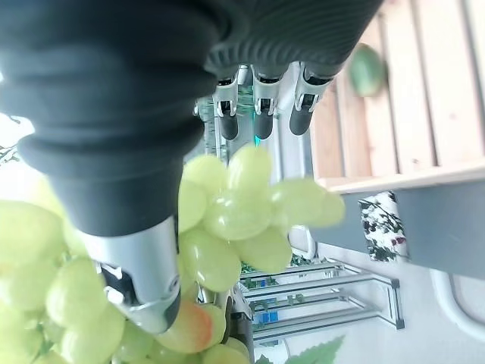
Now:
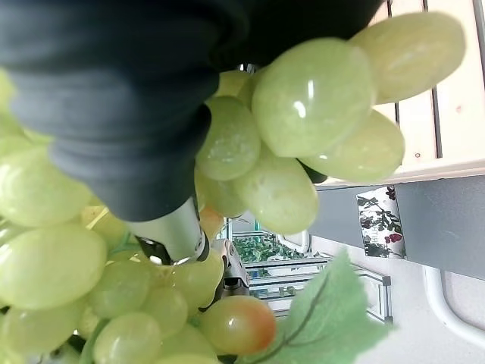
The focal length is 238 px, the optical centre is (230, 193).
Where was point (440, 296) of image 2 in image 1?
[450, 296]
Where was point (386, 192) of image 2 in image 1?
[389, 196]
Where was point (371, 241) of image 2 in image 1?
[378, 244]
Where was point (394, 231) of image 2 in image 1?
[400, 233]
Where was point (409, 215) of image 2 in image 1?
[411, 219]
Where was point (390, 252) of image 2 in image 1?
[397, 254]
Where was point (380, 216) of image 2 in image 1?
[384, 219]
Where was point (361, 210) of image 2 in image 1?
[365, 213]
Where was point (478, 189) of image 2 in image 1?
[476, 191]
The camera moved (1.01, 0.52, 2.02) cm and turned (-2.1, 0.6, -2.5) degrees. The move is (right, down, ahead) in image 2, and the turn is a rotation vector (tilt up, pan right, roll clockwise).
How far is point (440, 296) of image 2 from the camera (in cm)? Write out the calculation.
Same point in image 1: (450, 296)
Lens distortion: small
With the camera's turn undone = (450, 296) rotated by (2.1, -0.6, 2.5) degrees = (438, 294)
Parallax in x = 438 - 440 = -2 px, too small to triangulate
Depth by eye ≈ 86.6 cm
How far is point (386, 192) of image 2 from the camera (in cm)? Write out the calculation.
Same point in image 1: (389, 196)
Lens distortion: small
With the camera's turn undone = (389, 196) rotated by (2.1, -0.6, 2.5) degrees = (385, 194)
Parallax in y = 194 - 192 = 2 px, too small to triangulate
Depth by eye ≈ 45.5 cm
